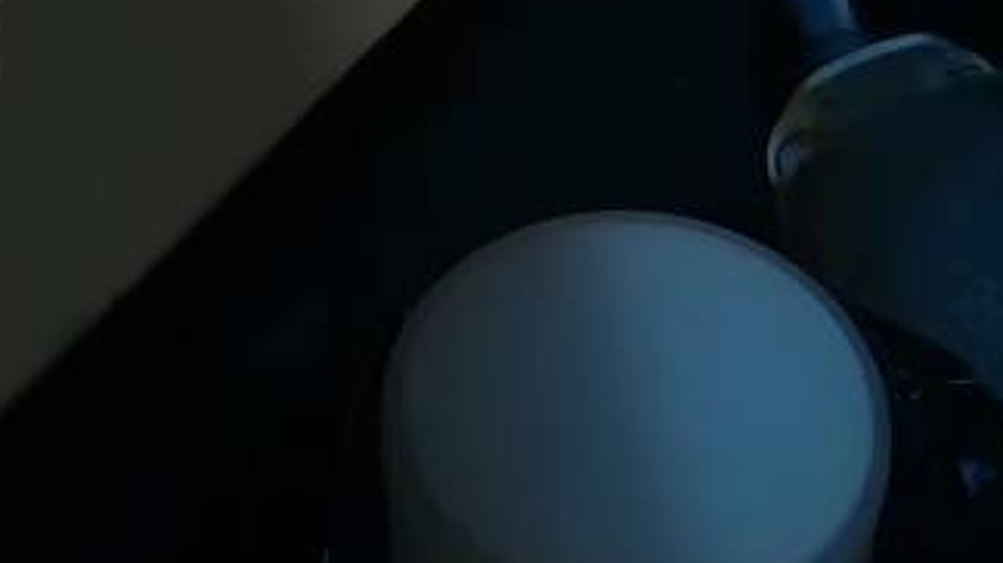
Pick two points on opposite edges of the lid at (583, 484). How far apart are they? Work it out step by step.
Real span ≈ 3.1 cm
Opposite edges: (388, 484), (883, 484)
Span in the image = 883 − 388 = 495 px
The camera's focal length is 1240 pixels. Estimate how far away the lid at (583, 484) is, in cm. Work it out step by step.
Depth = focal length × real span ÷ span in the image = 1240 × 3.1 ÷ 495 = 7.8 cm
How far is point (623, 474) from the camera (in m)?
0.078
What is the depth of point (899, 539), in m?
0.080
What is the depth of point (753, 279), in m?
0.087
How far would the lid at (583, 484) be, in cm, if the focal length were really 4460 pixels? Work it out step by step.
Depth = focal length × real span ÷ span in the image = 4460 × 3.1 ÷ 495 = 27.9 cm
